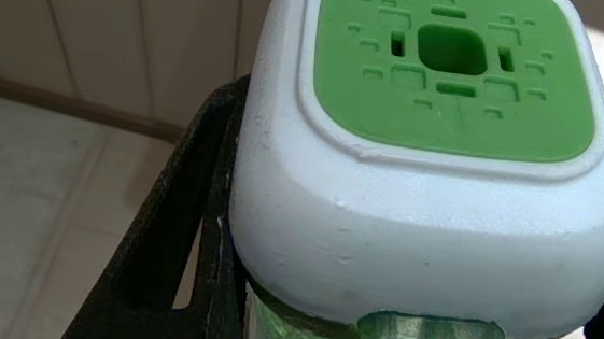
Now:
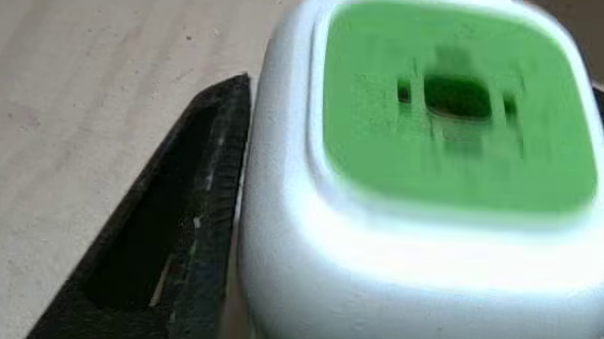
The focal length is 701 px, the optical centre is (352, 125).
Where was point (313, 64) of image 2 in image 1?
moved
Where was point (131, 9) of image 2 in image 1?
hidden
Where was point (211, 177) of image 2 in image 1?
on the gripper
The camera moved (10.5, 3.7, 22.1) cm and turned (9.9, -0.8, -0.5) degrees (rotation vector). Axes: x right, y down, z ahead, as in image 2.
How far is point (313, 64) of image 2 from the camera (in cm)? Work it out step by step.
In image 1: it moved, so can't triangulate
Estimated depth ≈ 8.5 cm
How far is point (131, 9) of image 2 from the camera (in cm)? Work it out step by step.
In image 1: hidden, so can't triangulate
Estimated depth ≈ 19.6 cm
